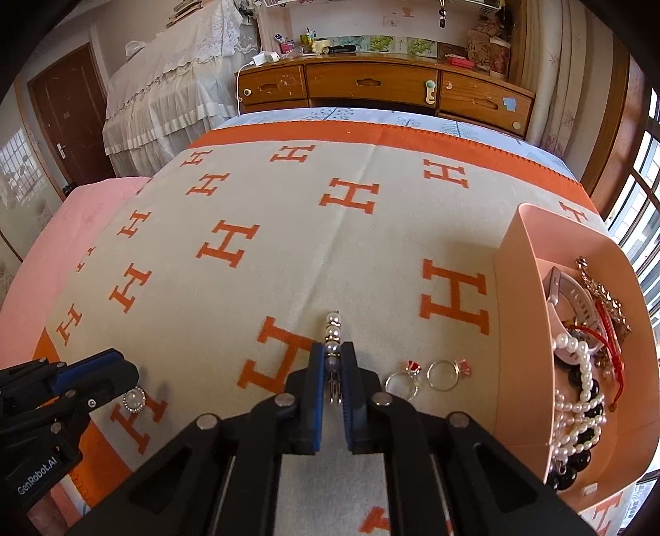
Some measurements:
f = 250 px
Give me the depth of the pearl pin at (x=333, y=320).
0.139 metres
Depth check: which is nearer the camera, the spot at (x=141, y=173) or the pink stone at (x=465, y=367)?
the pink stone at (x=465, y=367)
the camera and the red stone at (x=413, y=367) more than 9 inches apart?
no
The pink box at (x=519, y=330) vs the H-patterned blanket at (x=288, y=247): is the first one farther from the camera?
no
